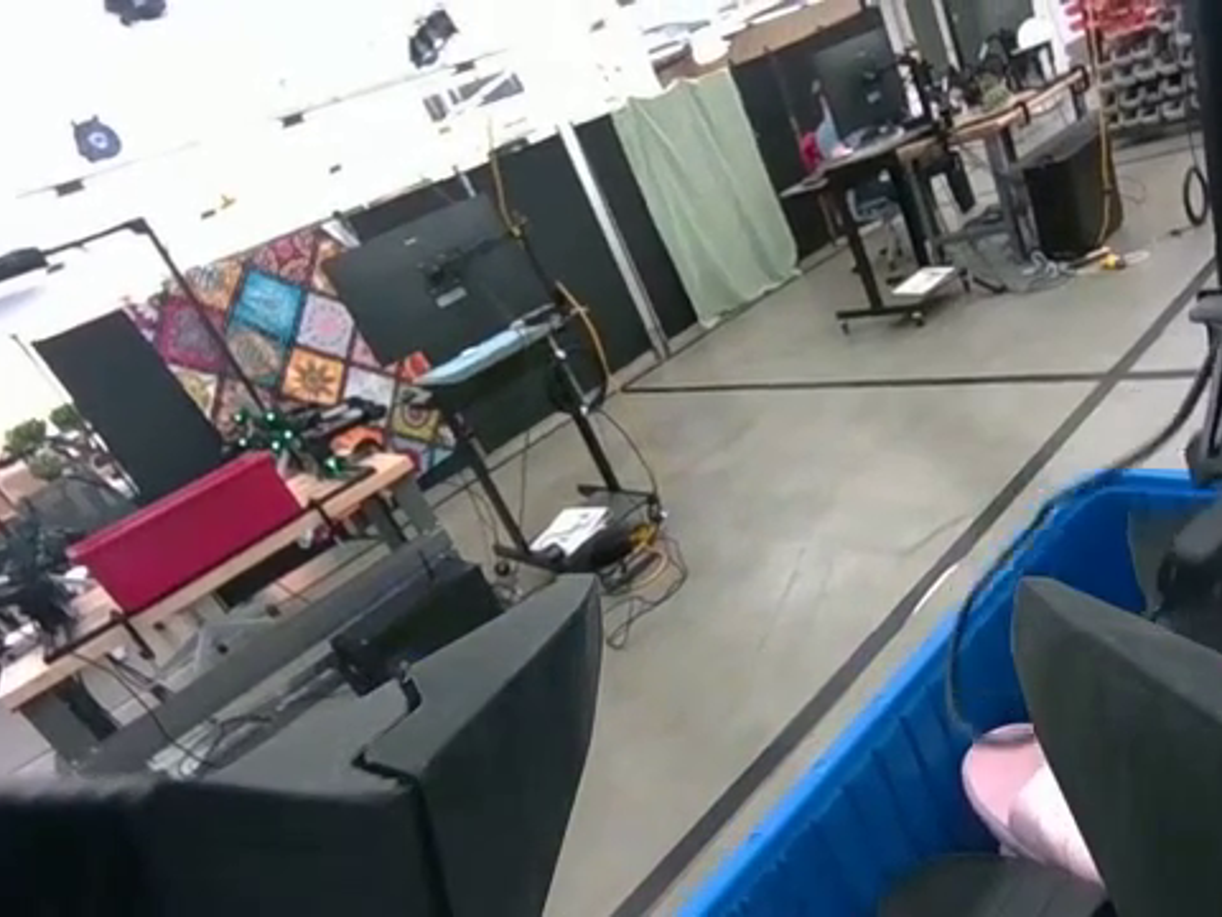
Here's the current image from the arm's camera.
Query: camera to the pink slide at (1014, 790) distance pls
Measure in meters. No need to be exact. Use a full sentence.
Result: Relative to the camera, the pink slide at (1014, 790) sits at a depth of 0.55 m.
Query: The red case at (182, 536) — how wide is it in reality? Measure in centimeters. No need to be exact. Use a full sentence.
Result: The real width of the red case at (182, 536) is roughly 24 cm.
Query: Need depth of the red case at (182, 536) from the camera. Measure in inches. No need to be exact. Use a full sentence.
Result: The depth of the red case at (182, 536) is 93 in.
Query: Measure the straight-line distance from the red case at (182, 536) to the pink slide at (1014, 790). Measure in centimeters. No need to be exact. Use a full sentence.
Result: From the red case at (182, 536) to the pink slide at (1014, 790) it is 254 cm.
